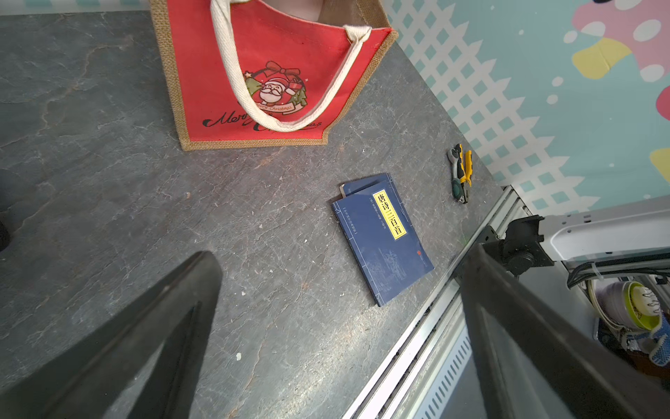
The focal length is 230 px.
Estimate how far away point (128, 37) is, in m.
0.37
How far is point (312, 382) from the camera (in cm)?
32.4
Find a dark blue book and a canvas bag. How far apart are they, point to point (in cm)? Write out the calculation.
Dark blue book: at (387, 248), depth ~ 42.6 cm
Canvas bag: at (268, 74), depth ~ 26.4 cm
Gap in the image plane ~ 27.2 cm
Depth gap = 42.6 - 26.4 = 16.2 cm
Distance = sqrt(gap in the image plane**2 + depth gap**2) = sqrt(27.2**2 + 16.2**2) = 31.7 cm
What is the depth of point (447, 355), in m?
0.41
